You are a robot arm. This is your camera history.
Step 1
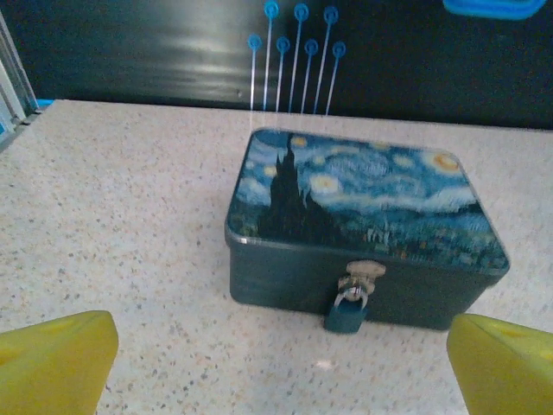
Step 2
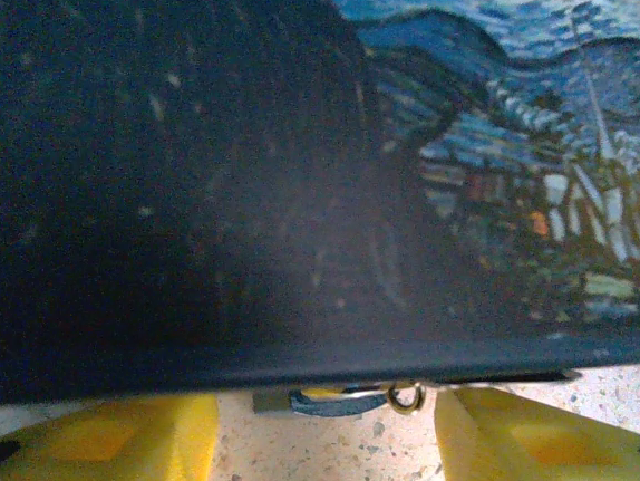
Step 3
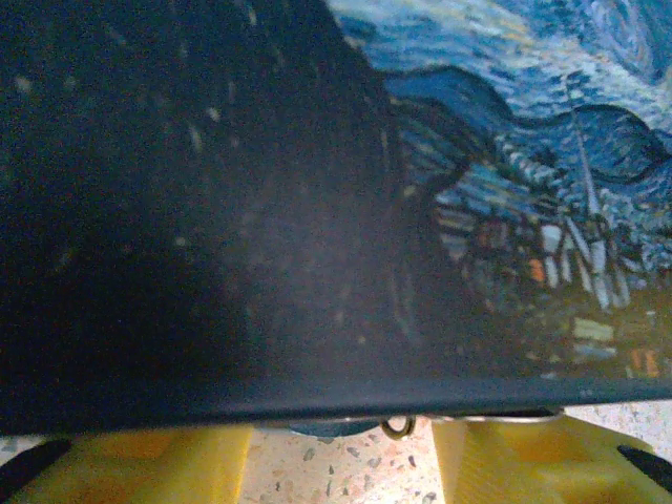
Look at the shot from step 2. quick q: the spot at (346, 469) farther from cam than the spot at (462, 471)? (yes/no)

Yes.

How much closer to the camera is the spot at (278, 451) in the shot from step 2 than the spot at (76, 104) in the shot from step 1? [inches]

13.6 in.

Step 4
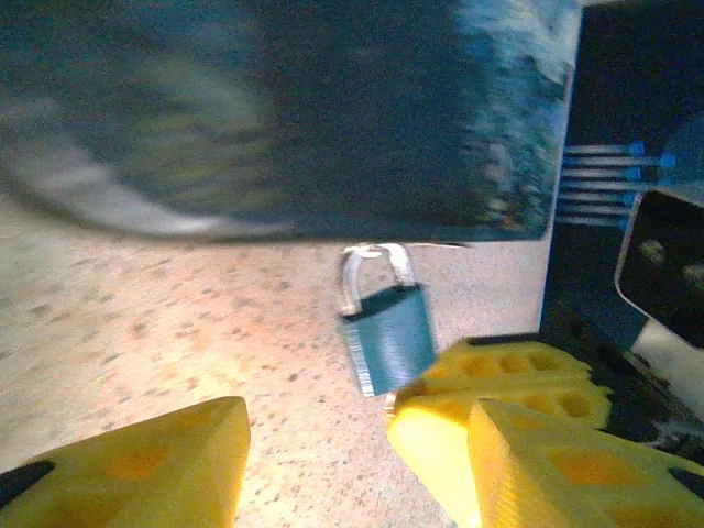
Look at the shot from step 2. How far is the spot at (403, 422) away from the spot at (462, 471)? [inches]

About 1.5 in.

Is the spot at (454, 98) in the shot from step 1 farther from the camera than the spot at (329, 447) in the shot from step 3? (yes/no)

Yes.

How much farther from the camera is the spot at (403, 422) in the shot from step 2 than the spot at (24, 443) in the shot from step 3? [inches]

1.5 in.

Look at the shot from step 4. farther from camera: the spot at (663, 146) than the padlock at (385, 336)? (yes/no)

Yes.

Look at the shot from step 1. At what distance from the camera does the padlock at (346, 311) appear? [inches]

About 8.7 in.

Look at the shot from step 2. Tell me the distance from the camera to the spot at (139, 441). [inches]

About 2.6 in.

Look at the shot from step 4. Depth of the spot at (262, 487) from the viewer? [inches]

About 6.1 in.

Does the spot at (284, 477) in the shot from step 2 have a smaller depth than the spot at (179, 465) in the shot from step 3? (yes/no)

No.

